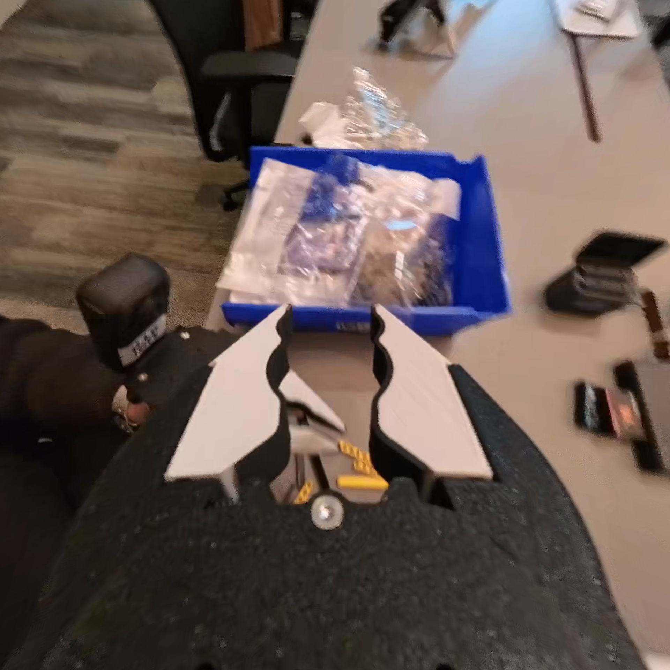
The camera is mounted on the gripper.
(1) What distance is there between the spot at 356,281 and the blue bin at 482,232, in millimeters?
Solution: 154 mm.
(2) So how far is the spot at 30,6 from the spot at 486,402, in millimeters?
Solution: 3581 mm.
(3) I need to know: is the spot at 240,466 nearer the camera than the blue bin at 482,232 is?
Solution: Yes.
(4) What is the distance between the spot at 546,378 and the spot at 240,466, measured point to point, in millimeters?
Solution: 404 mm.
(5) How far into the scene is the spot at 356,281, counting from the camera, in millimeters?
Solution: 327 mm.
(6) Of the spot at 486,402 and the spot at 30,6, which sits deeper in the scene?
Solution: The spot at 30,6.
